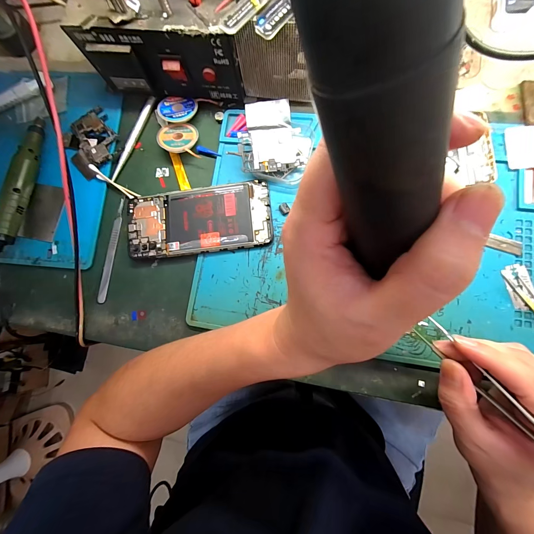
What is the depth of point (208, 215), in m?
0.280
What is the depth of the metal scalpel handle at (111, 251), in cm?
29.8
